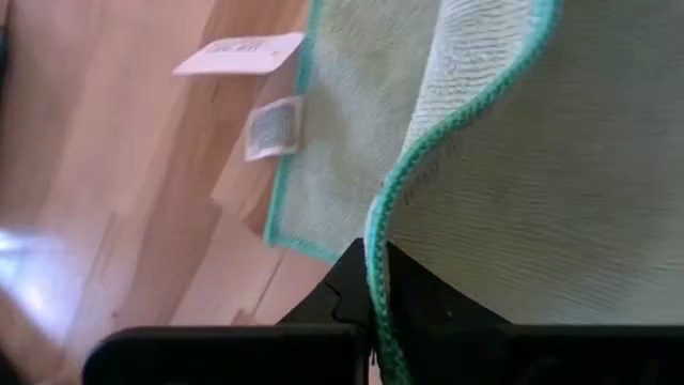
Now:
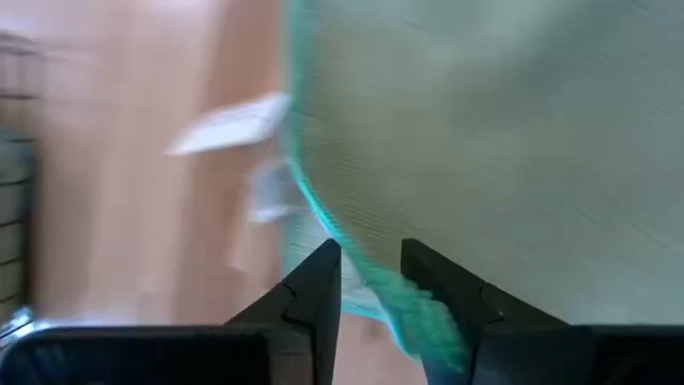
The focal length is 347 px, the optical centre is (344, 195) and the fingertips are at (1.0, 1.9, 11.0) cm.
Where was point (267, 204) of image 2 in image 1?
[264, 142]
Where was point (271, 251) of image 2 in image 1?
[259, 191]
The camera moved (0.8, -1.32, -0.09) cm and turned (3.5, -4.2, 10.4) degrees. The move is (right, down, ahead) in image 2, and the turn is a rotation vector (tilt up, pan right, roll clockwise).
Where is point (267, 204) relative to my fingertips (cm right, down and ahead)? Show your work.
Match in image 1: (264, 142)
Lens distortion: small
Corrected for the turn = (264, 142) rotated by (-3.5, 4.2, -10.4) degrees = (285, 177)
Parallax in y = 177 - 204 = -27 px
Pixels from centre = 177 - 195 = -18 px
Depth = (focal length · move down - pixels from centre · move ahead) / parallax = (347 · (-1.32) - (-18) · (-0.09)) / (-27) = (-458.04 - 1.62) / (-27) = -459.66 / (-27) = 17.0 cm
Right of the camera = (x - centre x) · depth / focal length = (267 - 344) · 17.0 / 347 = -3.8 cm
Down from the camera = (y - centre y) · depth / focal length = (204 - 195) · 17.0 / 347 = 0.4 cm
From the fingertips = (right, down, depth) - fingertips = (-3.8, 0.4, 17.0) - (1.0, 1.9, 11.0) = (-4.8, -1.5, 6.0) cm
Is that point where the fingertips would close? no
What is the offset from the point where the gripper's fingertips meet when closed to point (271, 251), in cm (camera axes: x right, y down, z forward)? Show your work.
Match in image 1: (259, 191)
Lens distortion: small
Corrected for the turn = (259, 191) rotated by (-3.5, 4.2, -10.4) degrees = (288, 225)
Parallax in y = 225 - 251 = -26 px
Pixels from centre = 225 - 195 = 30 px
Depth = (focal length · move down - pixels from centre · move ahead) / parallax = (347 · (-1.32) - 30 · (-0.09)) / (-26) = (-458.04 - (-2.7)) / (-26) = -455.34 / (-26) = 17.5 cm
Right of the camera = (x - centre x) · depth / focal length = (271 - 344) · 17.5 / 347 = -3.7 cm
Down from the camera = (y - centre y) · depth / focal length = (251 - 195) · 17.5 / 347 = 2.8 cm
From the fingertips = (right, down, depth) - fingertips = (-3.7, 2.8, 17.5) - (1.0, 1.9, 11.0) = (-4.7, 0.9, 6.5) cm
Is that point where the fingertips would close? no
